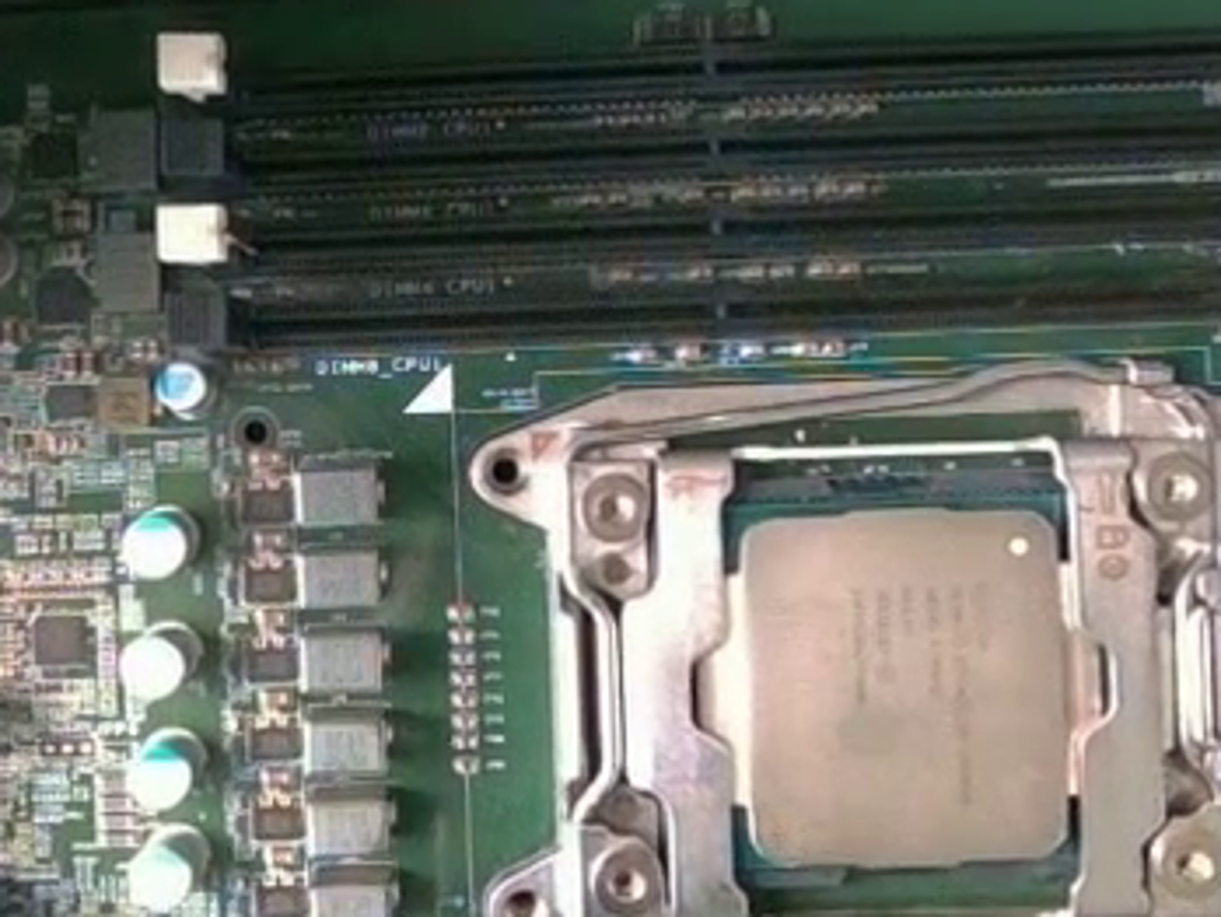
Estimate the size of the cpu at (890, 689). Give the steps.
True span ≈ 4.4 cm
Opposite edges: (701, 689), (1068, 689)
Span in pixels = 1068 - 701 = 367 px
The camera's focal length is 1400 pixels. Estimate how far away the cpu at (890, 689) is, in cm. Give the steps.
Distance = focal length × true span / span in pixels = 1400 × 4.4 / 367 = 16.8 cm
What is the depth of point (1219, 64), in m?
0.17
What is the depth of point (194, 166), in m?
0.16
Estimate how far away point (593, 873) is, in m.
0.17
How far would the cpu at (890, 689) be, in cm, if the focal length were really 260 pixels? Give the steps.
Distance = focal length × true span / span in pixels = 260 × 4.4 / 367 = 3.1 cm
